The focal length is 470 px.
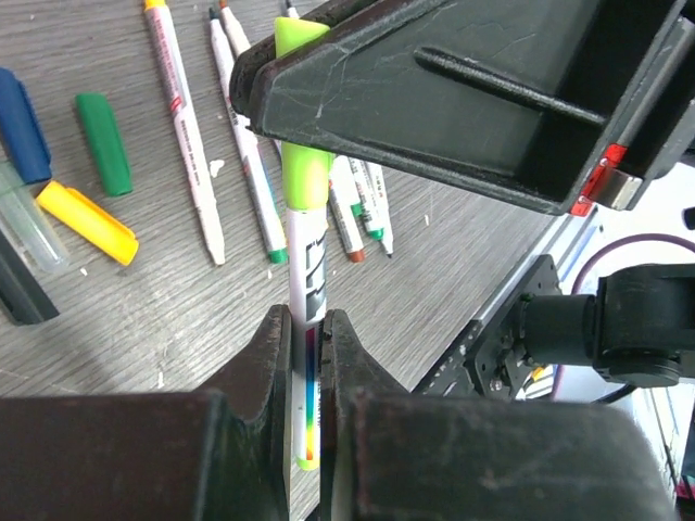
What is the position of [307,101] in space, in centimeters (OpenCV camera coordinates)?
(-0.8, -3.1, 9.1)

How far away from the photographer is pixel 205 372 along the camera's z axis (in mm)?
218

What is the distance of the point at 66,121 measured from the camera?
182 mm

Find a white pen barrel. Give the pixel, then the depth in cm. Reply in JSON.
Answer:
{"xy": [310, 272], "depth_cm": 11.8}

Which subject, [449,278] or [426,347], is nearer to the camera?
[426,347]

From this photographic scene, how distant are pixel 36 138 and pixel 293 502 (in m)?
0.211

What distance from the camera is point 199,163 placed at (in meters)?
0.215

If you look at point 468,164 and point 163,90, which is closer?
point 468,164

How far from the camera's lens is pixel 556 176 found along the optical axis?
118mm

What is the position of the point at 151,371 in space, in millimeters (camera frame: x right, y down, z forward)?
(-86, 49, 198)

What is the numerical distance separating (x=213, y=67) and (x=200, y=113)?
0.027 meters

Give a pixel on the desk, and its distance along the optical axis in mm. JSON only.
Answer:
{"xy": [123, 327], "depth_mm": 191}

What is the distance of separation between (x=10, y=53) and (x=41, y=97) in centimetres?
1.8

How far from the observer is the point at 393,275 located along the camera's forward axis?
1.082 feet

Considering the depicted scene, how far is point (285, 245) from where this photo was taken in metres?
0.249

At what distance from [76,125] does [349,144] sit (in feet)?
0.474

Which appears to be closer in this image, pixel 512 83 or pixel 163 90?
pixel 512 83

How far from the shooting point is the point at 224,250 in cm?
23.0

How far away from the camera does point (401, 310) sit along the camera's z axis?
333 millimetres
